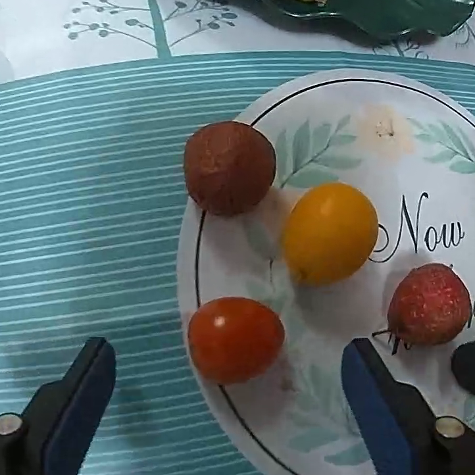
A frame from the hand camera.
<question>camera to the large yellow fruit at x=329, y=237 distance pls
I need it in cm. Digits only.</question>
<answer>12.5</answer>
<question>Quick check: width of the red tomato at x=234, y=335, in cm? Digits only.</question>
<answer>3.0</answer>
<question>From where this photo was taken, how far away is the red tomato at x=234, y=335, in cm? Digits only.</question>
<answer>11.7</answer>
